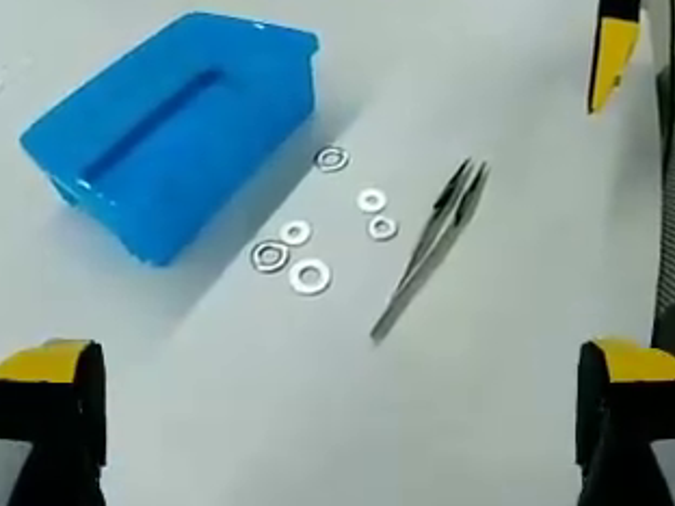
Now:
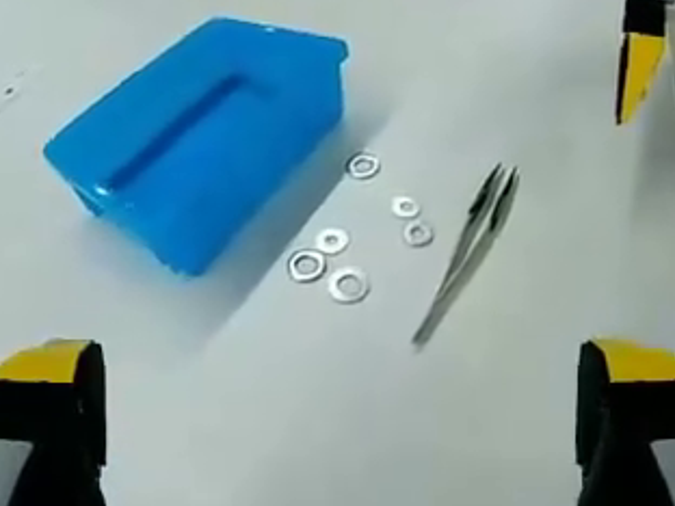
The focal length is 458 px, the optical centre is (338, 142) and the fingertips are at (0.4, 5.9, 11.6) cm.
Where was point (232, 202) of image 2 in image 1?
[202, 193]
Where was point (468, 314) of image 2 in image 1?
[432, 309]
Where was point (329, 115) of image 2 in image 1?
[301, 108]
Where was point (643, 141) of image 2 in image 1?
[621, 140]
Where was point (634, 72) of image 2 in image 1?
[607, 58]
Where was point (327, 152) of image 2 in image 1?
[297, 145]
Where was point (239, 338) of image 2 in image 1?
[205, 329]
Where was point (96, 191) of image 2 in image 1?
[72, 181]
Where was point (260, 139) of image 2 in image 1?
[233, 132]
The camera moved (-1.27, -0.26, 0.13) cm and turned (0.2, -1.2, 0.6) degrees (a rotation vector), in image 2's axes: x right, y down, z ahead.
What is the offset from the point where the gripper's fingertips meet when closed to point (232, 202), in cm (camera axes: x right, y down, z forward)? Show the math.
Same point in image 1: (202, 193)
Lens distortion: too large to triangulate
Estimated depth ≈ 22.9 cm
Right of the camera = (x - centre x) × depth / focal length = (232 - 338) × 22.9 / 458 = -5.3 cm
Down from the camera = (y - centre y) × depth / focal length = (202 - 142) × 22.9 / 458 = 3.0 cm
From the fingertips = (right, down, depth) - fingertips = (-5.3, 3.0, 22.9) - (0.4, 5.9, 11.6) = (-5.7, -2.9, 11.3) cm
Would closing now pinch that exact spot? no
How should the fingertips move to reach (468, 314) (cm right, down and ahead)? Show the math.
Same point in image 1: (432, 309)
Lens distortion: too large to triangulate
Estimated depth ≈ 19.5 cm
Right of the camera ≈ 6.0 cm
Down from the camera ≈ 8.0 cm
From the fingertips = (right, down, depth) - fingertips = (6.0, 8.0, 19.5) - (0.4, 5.9, 11.6) = (5.6, 2.1, 7.9) cm
Would closing now pinch that exact spot? no
